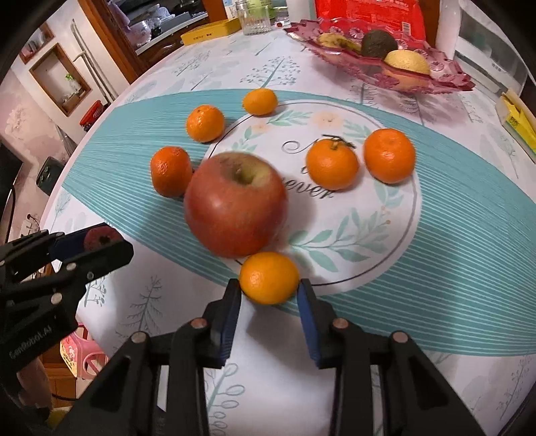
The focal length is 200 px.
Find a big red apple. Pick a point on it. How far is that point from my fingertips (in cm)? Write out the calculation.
Where the fingertips would meet: at (270, 287), depth ~ 12.9 cm
Big red apple: at (235, 197), depth ~ 10.3 cm
Forward = object depth - fingertip depth = 10.3 - 12.9 = -2.6 cm
Right of the fingertips ~ -1.8 cm
Down from the fingertips ~ -5.3 cm
Total distance = sqrt(forward**2 + right**2 + down**2) = sqrt((-2.6)**2 + (-1.8)**2 + (-5.3)**2) = 6.2 cm
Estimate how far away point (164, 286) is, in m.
0.149
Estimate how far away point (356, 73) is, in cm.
17.0
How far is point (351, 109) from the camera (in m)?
0.186
